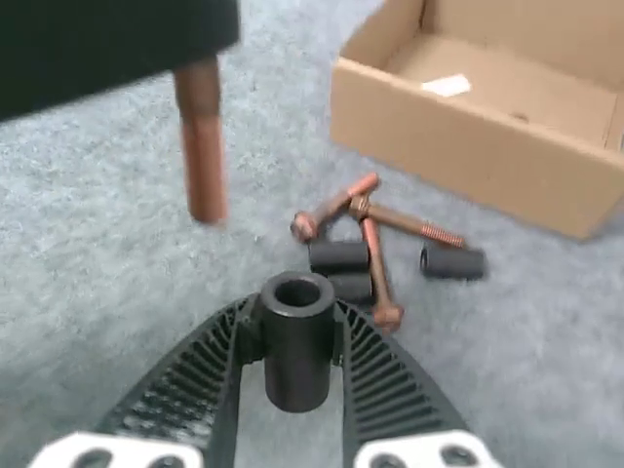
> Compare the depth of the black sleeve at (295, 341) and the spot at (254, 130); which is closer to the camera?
The black sleeve at (295, 341)
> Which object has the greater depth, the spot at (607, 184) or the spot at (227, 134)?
The spot at (227, 134)
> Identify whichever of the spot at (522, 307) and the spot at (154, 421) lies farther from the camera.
The spot at (522, 307)
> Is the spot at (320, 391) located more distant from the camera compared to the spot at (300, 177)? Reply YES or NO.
NO
